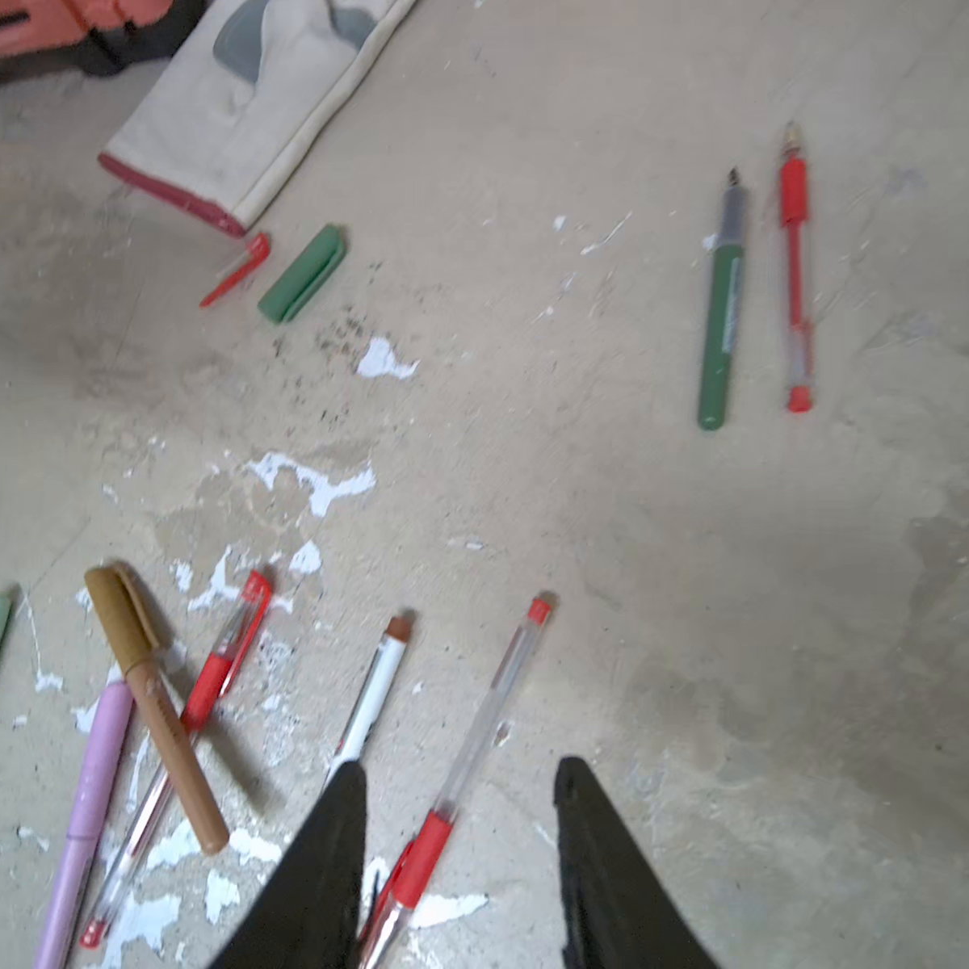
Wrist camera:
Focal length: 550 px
gripper to the uncapped red pen located at (795, 286): go left or go right? Reply in plain English. -> Going by the photo, right.
Tell the distance of the fingers tips to the uncapped dark green pen located at (720, 328). No need to be exact. Reply in plain English. -> That's about 209mm.
How much higher or lower than the tool line is the uncapped red pen located at (795, 286), as seen by the wrist camera? No need to be exact. Reply in plain English. -> Target offset 54mm up.
How far is the uncapped red pen located at (795, 286) from where the picture was taken? No need to be exact. Reply in plain English. -> Somewhere near 235mm.
